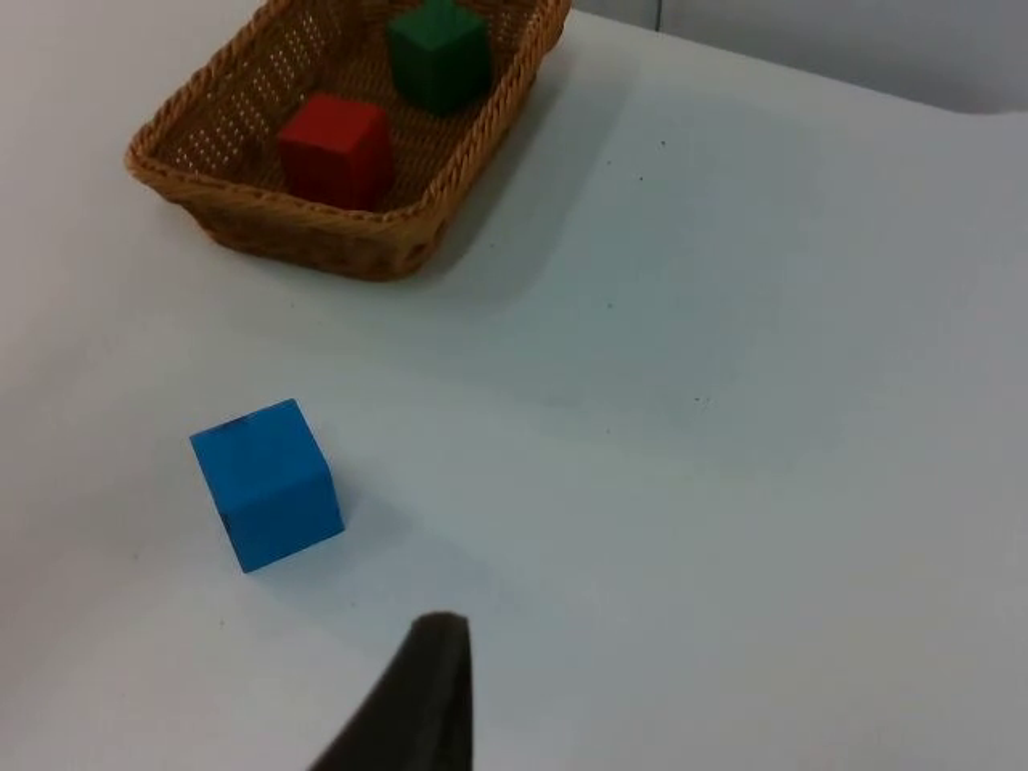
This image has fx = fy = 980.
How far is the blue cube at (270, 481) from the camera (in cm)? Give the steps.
True size: about 6.6 cm
Endpoints: (244, 416), (297, 549)
Size in pixels = sqrt((297 - 244)^2 + (549 - 416)^2) = 143 px
Distance = focal length * true size / size in pixels = 980 * 6.6 / 143 = 45.2 cm
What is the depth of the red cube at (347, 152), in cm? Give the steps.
True size: about 6.7 cm
Endpoints: (280, 152), (391, 152)
Size in pixels = 391 - 280 = 111 px
Distance = focal length * true size / size in pixels = 980 * 6.7 / 111 = 59.2 cm
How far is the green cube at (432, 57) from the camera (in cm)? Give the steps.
True size: about 6.8 cm
Endpoints: (390, 63), (489, 50)
Size in pixels = sqrt((489 - 390)^2 + (63 - 50)^2) = 100 px
Distance = focal length * true size / size in pixels = 980 * 6.8 / 100 = 66.6 cm
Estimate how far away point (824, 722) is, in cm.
40.2
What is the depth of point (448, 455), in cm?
49.6
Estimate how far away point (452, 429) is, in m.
0.508
